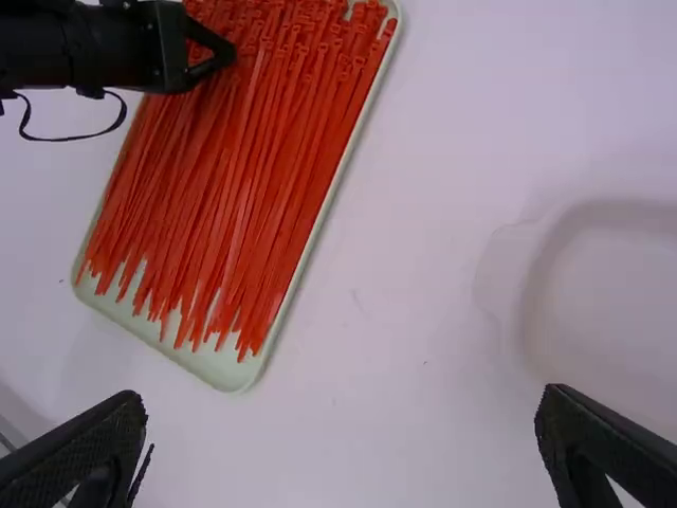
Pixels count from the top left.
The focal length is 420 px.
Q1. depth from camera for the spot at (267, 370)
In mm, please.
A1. about 355 mm

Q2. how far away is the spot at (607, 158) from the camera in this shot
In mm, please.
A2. about 284 mm

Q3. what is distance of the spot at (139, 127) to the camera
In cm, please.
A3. about 45.2 cm

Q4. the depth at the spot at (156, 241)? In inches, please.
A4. about 16.5 in

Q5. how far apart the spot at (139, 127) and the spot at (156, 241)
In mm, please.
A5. about 135 mm

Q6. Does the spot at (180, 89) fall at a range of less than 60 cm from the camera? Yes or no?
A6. yes

